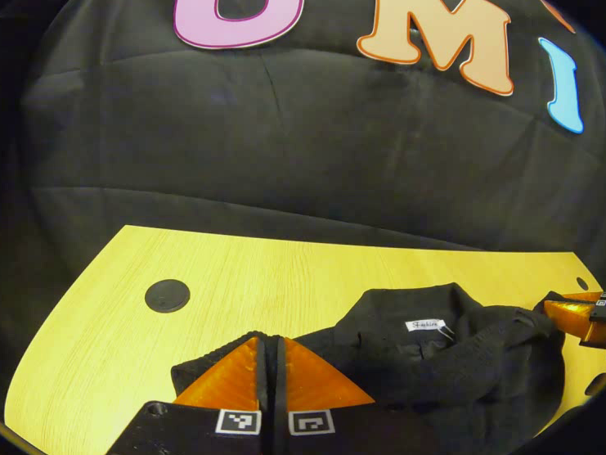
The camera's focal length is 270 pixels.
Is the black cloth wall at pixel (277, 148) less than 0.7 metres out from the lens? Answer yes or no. yes
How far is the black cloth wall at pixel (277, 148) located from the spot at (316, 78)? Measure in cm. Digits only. 15.7
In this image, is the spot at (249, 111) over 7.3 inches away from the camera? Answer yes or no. yes
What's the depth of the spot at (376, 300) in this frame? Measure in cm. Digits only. 27.8
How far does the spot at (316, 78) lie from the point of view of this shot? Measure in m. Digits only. 0.369
